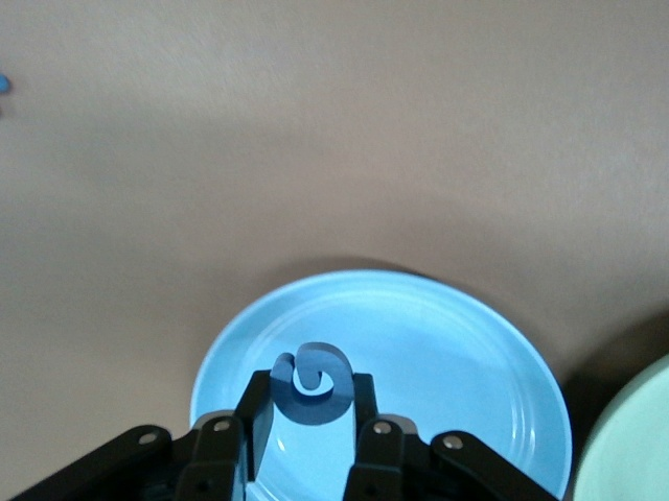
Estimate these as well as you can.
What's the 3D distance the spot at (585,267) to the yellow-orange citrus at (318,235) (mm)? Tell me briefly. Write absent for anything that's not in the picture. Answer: absent
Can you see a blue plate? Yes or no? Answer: yes
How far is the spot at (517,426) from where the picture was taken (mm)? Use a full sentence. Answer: Along the camera's viewing axis, the spot at (517,426) is 215 mm out.
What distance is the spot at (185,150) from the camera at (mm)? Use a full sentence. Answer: The distance between the lens and the spot at (185,150) is 216 mm.
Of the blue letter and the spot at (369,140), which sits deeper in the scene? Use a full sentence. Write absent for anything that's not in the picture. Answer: Between the spot at (369,140) and the blue letter, the one that lies farther from the camera is the spot at (369,140).
